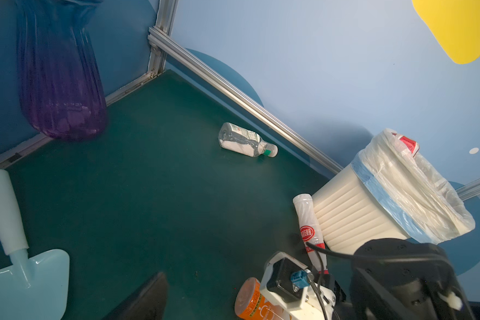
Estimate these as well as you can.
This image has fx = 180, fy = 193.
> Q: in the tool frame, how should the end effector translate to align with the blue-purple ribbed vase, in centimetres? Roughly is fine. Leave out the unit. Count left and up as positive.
28, 8
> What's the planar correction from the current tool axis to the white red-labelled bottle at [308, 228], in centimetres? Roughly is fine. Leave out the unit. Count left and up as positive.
-13, -25
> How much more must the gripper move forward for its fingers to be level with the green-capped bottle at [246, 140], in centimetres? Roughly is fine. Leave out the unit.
44
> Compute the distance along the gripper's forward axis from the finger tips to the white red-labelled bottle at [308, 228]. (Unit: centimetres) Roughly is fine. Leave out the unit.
30
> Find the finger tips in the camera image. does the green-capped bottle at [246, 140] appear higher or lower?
higher
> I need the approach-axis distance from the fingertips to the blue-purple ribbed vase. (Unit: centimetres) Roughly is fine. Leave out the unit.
23
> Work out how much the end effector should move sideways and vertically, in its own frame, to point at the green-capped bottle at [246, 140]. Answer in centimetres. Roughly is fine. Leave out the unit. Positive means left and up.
3, -8
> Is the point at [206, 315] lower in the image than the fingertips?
yes
